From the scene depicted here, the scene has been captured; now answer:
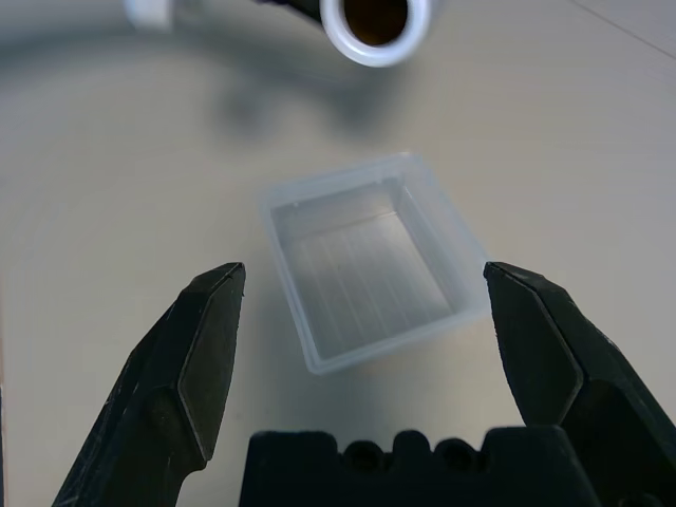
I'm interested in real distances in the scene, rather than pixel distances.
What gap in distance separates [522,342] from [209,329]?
0.074m

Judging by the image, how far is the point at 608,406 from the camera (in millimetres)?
75

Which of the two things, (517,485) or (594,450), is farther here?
(594,450)

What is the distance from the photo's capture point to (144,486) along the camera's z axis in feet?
0.222

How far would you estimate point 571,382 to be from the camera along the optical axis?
0.079 meters

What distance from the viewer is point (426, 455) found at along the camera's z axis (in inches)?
2.43

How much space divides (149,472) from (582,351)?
0.084 meters

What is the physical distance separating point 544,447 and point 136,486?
0.208 ft

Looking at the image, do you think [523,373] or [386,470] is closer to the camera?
[386,470]

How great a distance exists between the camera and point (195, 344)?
83 mm

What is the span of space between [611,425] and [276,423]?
0.530 feet

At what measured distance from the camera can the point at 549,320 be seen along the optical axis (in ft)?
0.296

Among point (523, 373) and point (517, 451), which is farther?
point (523, 373)

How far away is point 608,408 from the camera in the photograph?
0.246ft

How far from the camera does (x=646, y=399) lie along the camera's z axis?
2.82 inches

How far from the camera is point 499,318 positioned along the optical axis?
4.50 inches

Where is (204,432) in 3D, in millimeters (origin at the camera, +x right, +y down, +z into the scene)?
(-26, 36, 83)

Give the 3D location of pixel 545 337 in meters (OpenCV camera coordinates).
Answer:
(0.047, 0.019, 0.090)

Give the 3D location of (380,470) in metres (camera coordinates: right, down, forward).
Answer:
(0.007, 0.031, 0.059)
